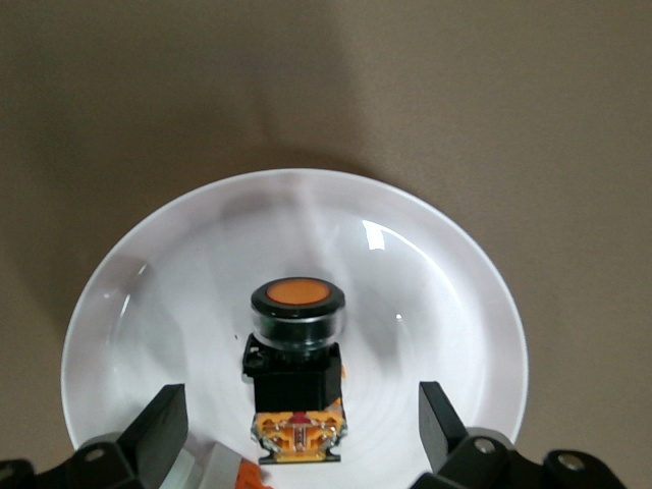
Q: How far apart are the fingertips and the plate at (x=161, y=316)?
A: 6.6cm.
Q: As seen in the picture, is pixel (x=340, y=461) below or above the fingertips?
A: Below.
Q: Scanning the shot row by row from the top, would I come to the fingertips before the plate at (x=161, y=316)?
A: No.
